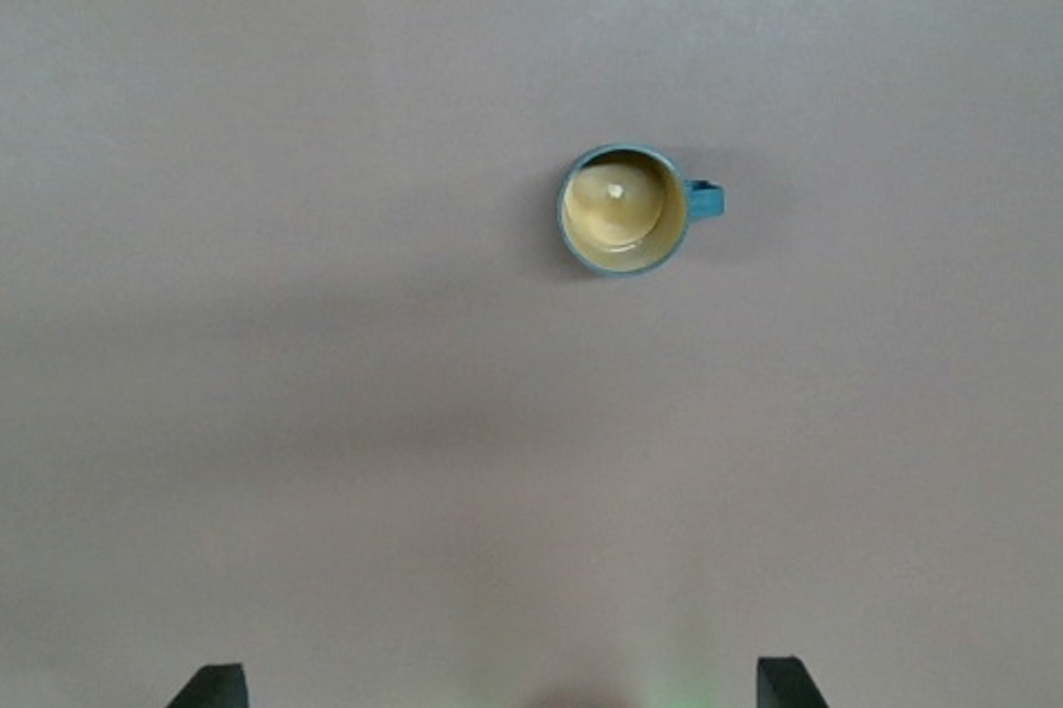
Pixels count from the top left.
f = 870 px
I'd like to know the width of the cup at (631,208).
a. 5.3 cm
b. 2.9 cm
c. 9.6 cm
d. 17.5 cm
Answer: c.
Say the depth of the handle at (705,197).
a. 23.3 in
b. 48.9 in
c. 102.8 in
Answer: a.
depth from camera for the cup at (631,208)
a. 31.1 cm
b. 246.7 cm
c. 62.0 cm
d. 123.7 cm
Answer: c.
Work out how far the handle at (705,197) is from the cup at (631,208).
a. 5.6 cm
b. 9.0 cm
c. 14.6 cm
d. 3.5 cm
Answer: a.
